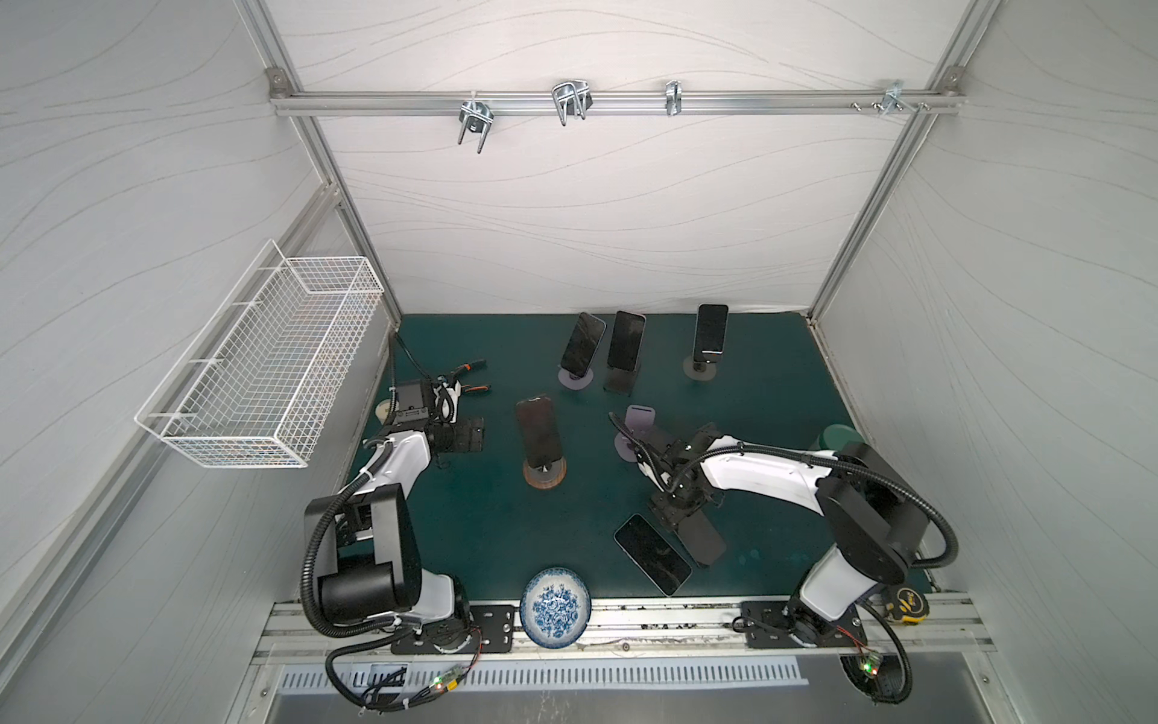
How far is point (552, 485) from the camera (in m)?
0.920
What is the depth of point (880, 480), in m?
0.449
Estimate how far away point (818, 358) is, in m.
1.158
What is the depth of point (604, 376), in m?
1.105
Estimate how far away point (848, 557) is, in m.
0.490
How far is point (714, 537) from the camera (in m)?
0.840
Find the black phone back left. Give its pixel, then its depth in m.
(588, 334), 1.013 m
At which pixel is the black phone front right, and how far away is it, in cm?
(634, 534), 84.9 cm
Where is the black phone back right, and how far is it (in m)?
(710, 333), 1.020 m
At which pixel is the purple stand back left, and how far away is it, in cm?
(570, 381), 110.6 cm
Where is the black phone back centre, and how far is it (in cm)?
(625, 345), 104.0 cm
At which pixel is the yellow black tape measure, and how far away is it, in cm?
(909, 606), 75.1 cm
